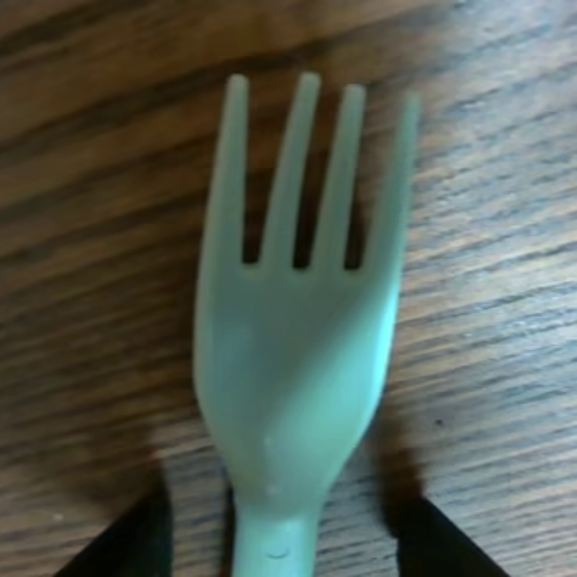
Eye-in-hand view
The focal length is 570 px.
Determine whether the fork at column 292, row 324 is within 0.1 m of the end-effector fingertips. yes
